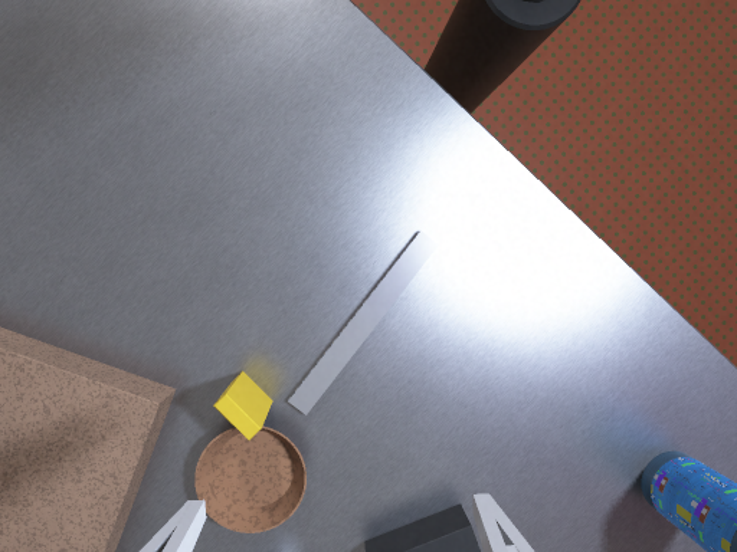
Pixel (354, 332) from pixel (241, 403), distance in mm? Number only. 110
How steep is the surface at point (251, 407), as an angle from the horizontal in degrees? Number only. 89
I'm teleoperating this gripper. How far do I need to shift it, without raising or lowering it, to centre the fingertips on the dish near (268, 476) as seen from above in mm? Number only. 139
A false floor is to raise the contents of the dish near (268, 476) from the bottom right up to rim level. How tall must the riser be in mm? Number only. 20
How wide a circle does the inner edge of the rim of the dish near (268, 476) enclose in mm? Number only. 87
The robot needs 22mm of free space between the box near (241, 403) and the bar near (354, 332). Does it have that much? No.
